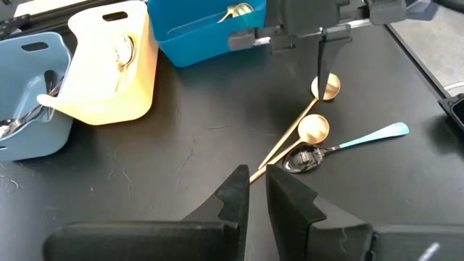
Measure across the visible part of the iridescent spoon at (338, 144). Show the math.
Actual span ≈ 16.4 cm
Endpoints: (283, 165), (400, 122)
Span in the image = √((400 − 283)² + (165 − 122)²) = 125 px
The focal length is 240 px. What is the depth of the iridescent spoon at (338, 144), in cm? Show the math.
Depth = focal length × actual span / span in the image = 240 × 16.4 / 125 = 31.5 cm
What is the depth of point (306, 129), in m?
0.311
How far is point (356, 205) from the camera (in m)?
0.271
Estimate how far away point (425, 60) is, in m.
0.347
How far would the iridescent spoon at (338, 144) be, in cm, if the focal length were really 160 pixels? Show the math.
Depth = focal length × actual span / span in the image = 160 × 16.4 / 125 = 21.0 cm
